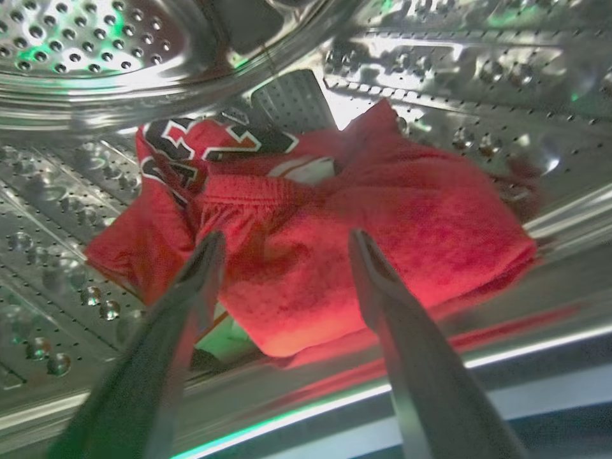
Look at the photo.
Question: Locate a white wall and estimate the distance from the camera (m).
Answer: I can't spot any white wall.

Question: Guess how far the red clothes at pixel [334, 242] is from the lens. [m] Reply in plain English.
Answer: Roughly 0.132 metres.

